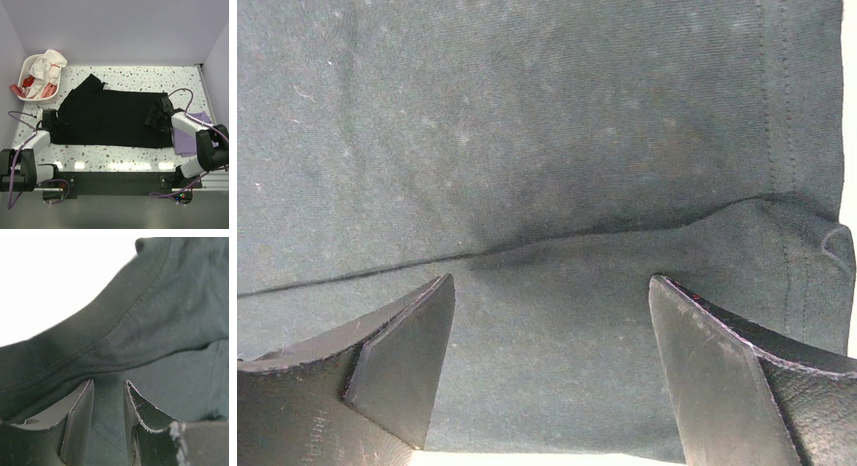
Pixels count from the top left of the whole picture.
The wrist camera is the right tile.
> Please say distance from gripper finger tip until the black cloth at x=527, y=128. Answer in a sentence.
From the fingertips, the distance to the black cloth at x=527, y=128 comes to 6.0 cm.
